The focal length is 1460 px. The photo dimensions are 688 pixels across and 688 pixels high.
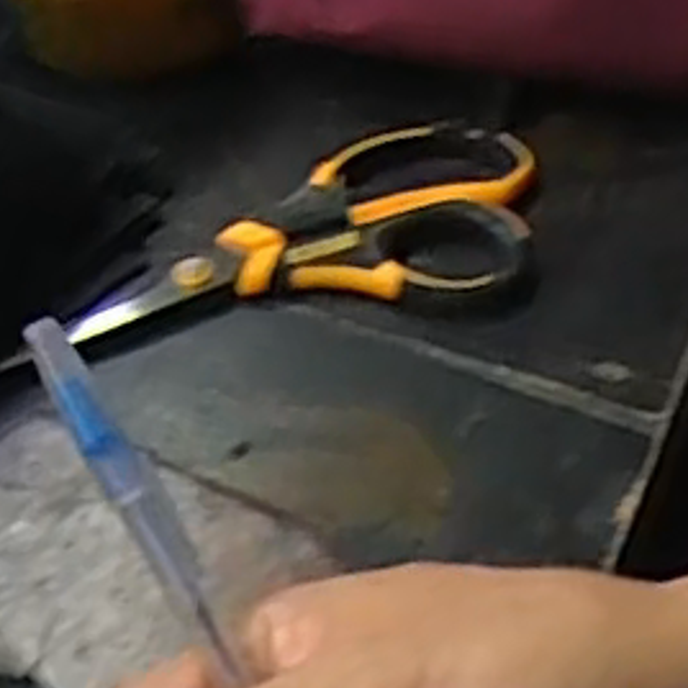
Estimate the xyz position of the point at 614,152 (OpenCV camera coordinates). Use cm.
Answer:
(9.4, -6.7, 51.5)

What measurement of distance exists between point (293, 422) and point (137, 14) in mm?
173

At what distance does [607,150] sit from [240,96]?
0.440ft

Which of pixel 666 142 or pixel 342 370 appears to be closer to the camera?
pixel 342 370

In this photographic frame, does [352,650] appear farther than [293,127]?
No

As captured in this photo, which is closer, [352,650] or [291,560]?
[352,650]

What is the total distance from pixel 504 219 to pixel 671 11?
9.0 cm

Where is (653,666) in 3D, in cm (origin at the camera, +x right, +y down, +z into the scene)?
(5.6, 5.9, 26.9)

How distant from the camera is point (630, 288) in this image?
480 mm

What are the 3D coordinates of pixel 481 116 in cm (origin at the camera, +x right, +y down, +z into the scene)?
(4.9, -8.2, 52.9)

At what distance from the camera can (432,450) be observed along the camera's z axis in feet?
1.431

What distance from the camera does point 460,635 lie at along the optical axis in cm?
26.9

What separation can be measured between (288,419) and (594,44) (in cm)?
17.4

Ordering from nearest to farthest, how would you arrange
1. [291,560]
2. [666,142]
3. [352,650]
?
[352,650] < [291,560] < [666,142]

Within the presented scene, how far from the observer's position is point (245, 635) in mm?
294

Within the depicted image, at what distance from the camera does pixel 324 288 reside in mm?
476

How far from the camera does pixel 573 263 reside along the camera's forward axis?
490 millimetres

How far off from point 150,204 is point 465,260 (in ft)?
0.370

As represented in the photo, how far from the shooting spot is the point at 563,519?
0.418 meters

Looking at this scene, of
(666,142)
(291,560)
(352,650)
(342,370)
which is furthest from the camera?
(666,142)

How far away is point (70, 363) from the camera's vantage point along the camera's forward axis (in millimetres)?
284

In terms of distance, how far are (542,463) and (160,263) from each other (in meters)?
0.149

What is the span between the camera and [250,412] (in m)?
0.447
